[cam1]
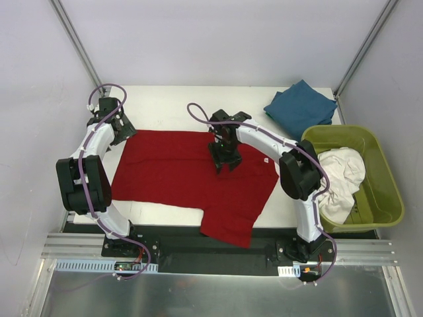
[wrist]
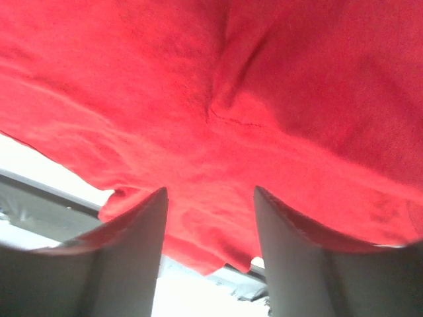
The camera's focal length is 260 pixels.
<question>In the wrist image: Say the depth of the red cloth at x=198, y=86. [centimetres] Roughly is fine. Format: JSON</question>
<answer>{"estimate_cm": 16}</answer>
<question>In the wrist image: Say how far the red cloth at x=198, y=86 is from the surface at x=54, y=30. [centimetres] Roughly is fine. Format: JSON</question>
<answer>{"estimate_cm": 9}</answer>
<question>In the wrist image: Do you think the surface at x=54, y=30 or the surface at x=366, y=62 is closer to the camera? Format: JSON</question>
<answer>{"estimate": "surface at x=366, y=62"}</answer>
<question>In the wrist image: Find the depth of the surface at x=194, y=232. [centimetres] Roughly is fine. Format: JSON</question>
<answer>{"estimate_cm": 31}</answer>
